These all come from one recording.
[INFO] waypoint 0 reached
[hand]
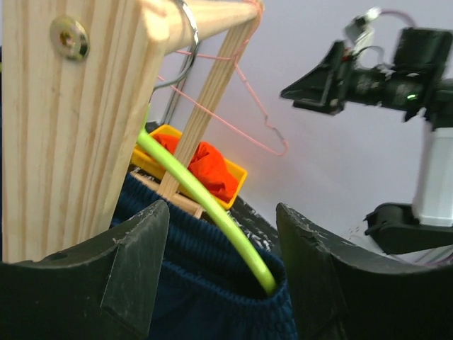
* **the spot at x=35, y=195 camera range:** 123 millimeters.
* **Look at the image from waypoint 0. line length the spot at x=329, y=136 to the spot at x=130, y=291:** 855 millimeters.
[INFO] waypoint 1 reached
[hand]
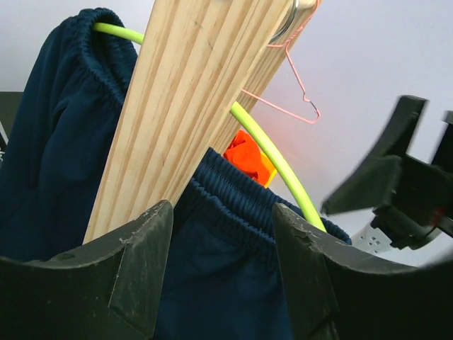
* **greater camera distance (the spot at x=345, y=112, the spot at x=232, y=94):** The spot at x=345, y=112.
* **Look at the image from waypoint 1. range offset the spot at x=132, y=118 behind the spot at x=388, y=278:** 94 millimeters.
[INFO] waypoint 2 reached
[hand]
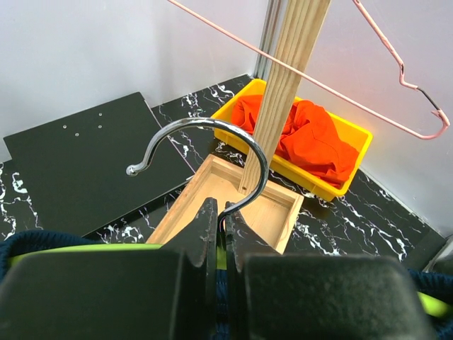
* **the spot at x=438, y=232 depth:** 668 millimeters.
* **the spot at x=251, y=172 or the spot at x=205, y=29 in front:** The spot at x=251, y=172.
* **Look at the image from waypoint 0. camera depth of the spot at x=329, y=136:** 858 millimeters.
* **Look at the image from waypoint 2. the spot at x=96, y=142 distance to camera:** 628 millimeters.
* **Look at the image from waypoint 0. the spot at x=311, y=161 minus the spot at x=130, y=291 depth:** 820 millimeters.
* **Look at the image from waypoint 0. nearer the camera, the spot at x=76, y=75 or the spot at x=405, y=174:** The spot at x=76, y=75.
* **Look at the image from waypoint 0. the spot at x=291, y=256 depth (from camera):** 107 millimeters.
